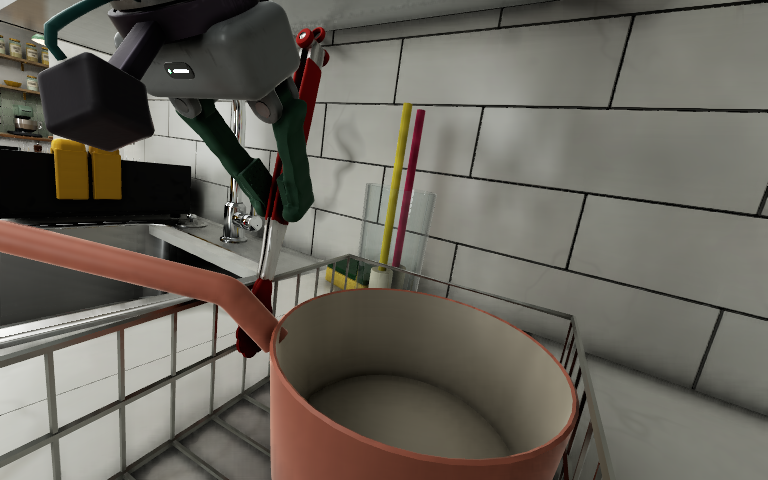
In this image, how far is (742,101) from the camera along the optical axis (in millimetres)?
328

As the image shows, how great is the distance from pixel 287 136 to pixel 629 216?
39.5cm

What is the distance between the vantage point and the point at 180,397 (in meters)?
0.25

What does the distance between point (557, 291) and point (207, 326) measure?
16.88 inches

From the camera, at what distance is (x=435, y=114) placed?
0.50 m

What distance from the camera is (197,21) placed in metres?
0.14

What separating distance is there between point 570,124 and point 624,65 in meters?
0.08

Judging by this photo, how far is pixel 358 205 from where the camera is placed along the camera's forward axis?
0.60 metres

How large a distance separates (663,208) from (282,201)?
40.7 centimetres

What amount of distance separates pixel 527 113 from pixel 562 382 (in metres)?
0.36

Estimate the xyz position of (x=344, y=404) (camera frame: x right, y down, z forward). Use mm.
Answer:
(-31, 129, 258)

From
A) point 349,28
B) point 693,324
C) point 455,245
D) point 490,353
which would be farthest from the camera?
point 349,28

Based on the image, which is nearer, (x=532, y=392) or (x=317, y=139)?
(x=532, y=392)

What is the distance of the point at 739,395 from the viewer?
34.9cm

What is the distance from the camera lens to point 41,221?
0.65m

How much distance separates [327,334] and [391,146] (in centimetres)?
37.1

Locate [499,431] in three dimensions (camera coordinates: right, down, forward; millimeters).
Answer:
(88, 146, 250)

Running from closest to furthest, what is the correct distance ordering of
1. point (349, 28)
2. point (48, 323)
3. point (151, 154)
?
point (48, 323) → point (349, 28) → point (151, 154)

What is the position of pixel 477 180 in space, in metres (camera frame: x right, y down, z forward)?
(0.136, -0.086, 0.477)

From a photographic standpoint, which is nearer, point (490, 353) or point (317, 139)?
point (490, 353)

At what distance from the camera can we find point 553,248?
43.2 cm

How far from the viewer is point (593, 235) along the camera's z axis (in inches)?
15.98

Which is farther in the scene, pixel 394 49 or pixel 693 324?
pixel 394 49
